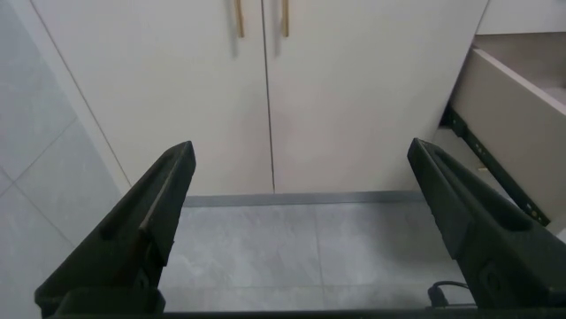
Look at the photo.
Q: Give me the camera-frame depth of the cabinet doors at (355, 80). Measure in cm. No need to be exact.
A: 60 centimetres
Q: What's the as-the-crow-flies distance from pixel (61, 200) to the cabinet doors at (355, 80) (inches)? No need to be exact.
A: 26 inches
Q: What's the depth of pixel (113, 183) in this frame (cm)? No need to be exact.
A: 76 centimetres
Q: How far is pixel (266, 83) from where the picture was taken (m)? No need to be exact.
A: 0.60 metres
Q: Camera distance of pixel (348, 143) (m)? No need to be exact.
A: 0.72 metres
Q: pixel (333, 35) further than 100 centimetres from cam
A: no
